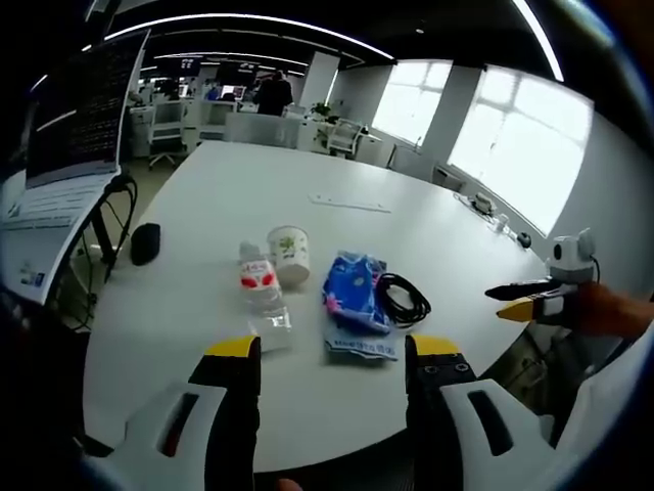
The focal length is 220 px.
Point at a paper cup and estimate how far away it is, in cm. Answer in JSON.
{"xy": [287, 240], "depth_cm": 33.4}
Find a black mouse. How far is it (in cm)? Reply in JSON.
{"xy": [148, 251], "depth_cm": 26.3}
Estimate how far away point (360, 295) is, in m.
0.326
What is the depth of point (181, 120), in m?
1.864
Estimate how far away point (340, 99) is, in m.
5.141
